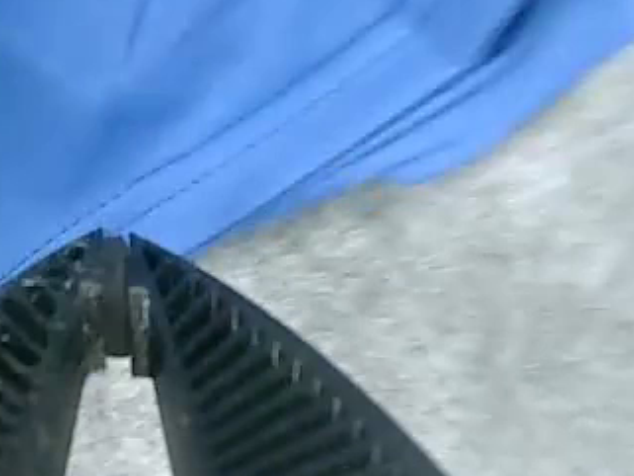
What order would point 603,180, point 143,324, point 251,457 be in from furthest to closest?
1. point 603,180
2. point 143,324
3. point 251,457

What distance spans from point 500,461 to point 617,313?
0.138 ft

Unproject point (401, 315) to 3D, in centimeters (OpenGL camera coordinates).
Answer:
(1.8, -1.6, -20.2)

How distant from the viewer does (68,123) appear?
0.164m

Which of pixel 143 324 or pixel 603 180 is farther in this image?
pixel 603 180

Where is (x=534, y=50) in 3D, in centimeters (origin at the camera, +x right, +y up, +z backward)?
(4.1, 3.6, -17.8)

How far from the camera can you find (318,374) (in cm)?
10.7

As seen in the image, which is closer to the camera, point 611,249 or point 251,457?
point 251,457

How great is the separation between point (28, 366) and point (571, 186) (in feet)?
0.435

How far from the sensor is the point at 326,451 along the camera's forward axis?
0.317 ft

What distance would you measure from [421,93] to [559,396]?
0.082m

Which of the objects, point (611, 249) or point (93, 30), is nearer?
point (93, 30)

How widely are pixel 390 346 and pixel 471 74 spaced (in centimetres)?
6.4

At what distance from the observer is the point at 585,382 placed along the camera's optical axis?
0.709ft

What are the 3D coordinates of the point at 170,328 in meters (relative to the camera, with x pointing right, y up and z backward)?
(-0.019, -0.012, -0.116)

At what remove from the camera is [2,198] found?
165mm

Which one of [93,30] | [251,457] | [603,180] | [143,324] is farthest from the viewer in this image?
[603,180]

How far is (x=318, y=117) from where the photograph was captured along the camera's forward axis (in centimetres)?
17.1

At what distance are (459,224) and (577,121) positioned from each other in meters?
0.032

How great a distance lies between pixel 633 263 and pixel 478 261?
0.111 ft

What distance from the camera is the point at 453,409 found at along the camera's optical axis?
212 millimetres

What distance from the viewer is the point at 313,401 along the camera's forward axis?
0.337 feet

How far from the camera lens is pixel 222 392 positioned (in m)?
0.105
